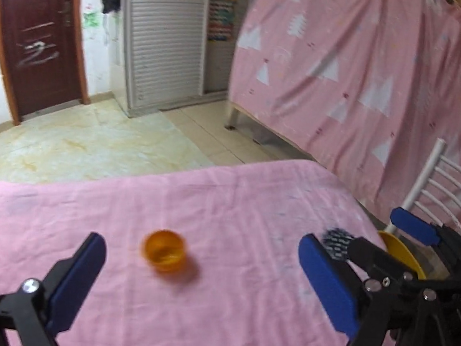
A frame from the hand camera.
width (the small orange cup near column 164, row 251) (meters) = 0.041
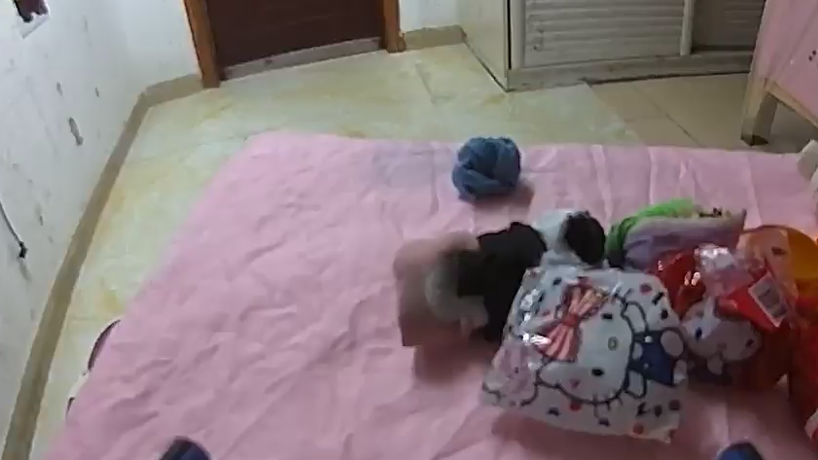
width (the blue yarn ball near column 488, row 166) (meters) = 0.038
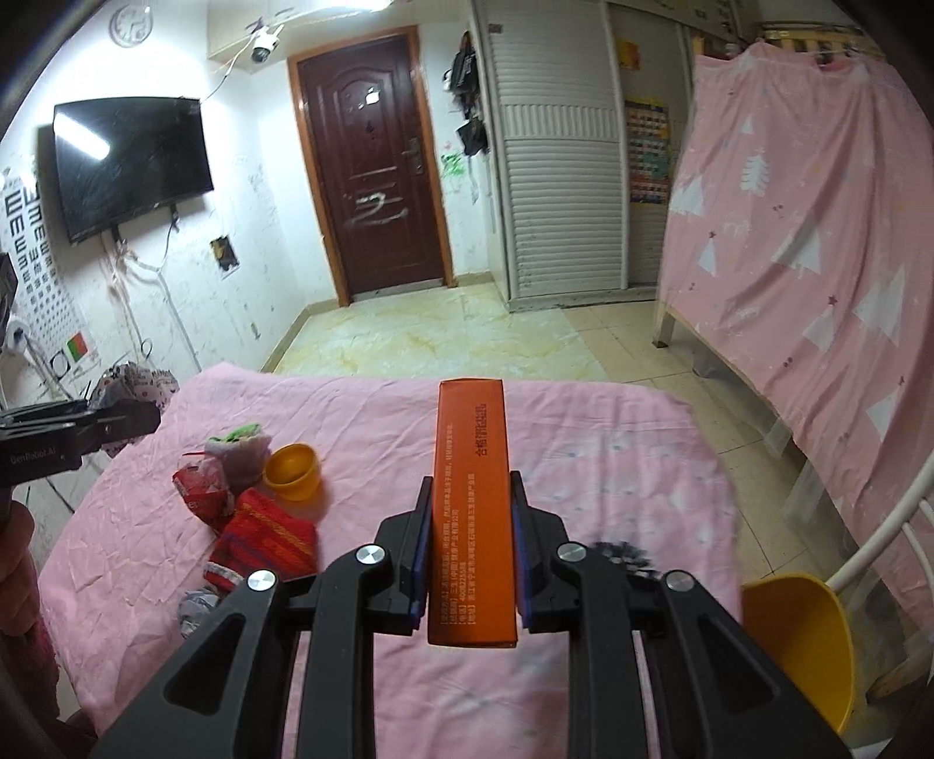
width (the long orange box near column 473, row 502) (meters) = 0.023
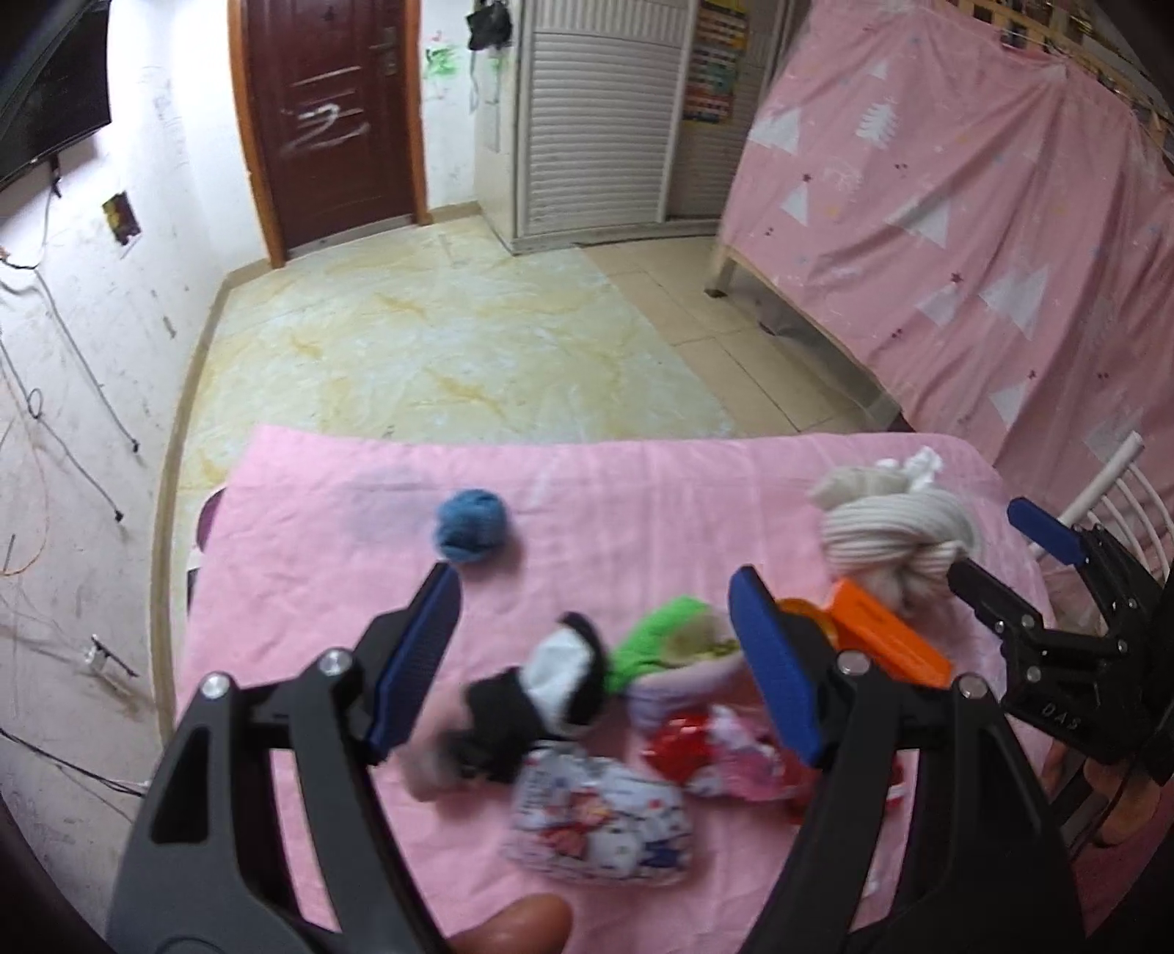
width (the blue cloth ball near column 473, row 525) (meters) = 0.036
